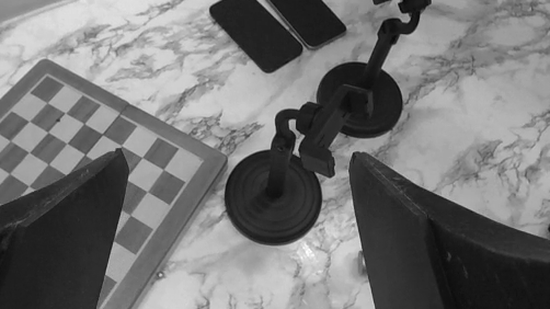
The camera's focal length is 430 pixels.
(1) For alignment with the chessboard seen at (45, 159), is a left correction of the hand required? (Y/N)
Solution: Y
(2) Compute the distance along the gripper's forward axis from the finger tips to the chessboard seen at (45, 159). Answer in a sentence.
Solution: The chessboard seen at (45, 159) is 189 millimeters ahead.
